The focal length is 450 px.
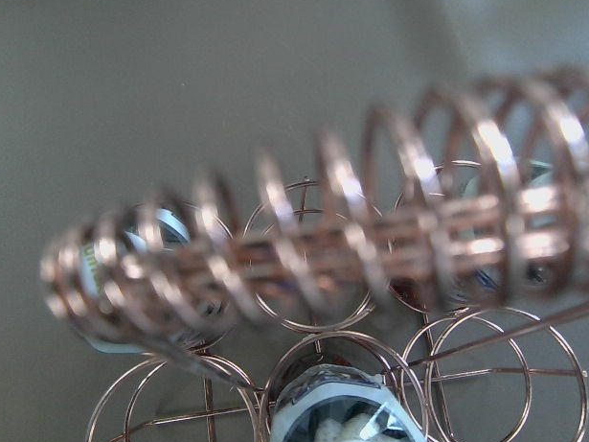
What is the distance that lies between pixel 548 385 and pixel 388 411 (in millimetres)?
213

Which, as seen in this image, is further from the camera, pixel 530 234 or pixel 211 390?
pixel 211 390

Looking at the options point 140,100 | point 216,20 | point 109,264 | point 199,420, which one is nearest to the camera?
point 109,264

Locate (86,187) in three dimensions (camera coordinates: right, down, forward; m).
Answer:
(-0.174, -0.028, 0.374)

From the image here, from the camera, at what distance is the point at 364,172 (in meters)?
0.39

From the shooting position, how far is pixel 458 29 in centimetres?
43.0

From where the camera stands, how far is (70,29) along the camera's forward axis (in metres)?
0.42

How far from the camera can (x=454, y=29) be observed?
430mm

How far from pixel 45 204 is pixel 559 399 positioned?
43.7 centimetres

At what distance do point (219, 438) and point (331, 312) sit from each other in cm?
12.4

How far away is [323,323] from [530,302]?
0.552 ft

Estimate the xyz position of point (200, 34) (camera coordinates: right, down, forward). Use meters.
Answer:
(-0.088, -0.174, 0.419)

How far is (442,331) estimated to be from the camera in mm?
350

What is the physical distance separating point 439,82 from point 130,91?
280 mm

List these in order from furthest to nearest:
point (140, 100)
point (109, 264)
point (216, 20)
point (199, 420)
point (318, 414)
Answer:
point (216, 20)
point (140, 100)
point (199, 420)
point (109, 264)
point (318, 414)

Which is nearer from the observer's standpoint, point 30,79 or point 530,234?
point 530,234

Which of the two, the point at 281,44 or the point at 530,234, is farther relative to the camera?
the point at 281,44

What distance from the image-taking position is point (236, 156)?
386 millimetres

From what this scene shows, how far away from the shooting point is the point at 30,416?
1.061 feet

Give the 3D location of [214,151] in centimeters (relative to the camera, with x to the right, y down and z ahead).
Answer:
(-7.0, -6.0, 38.7)

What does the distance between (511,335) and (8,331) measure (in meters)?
0.39

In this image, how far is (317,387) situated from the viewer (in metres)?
0.21

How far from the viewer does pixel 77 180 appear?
37.5 centimetres
